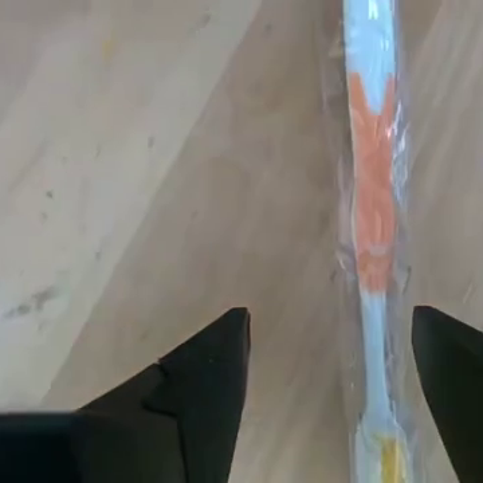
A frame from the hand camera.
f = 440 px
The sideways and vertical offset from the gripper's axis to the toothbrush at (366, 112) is 1 centimeter right and 5 centimeters up.
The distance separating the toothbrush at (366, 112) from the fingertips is 6 centimeters.
